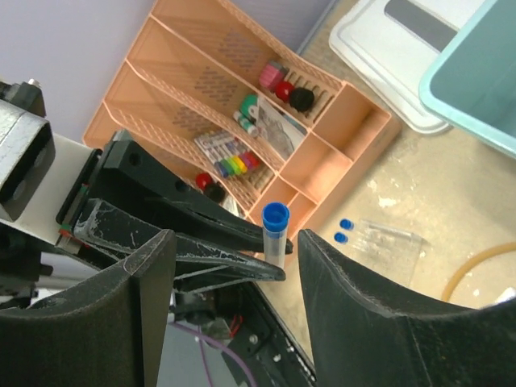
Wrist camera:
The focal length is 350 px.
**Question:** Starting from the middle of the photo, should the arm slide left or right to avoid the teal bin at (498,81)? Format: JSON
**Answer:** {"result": "left"}

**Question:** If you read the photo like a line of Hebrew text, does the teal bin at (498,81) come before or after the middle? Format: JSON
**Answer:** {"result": "before"}

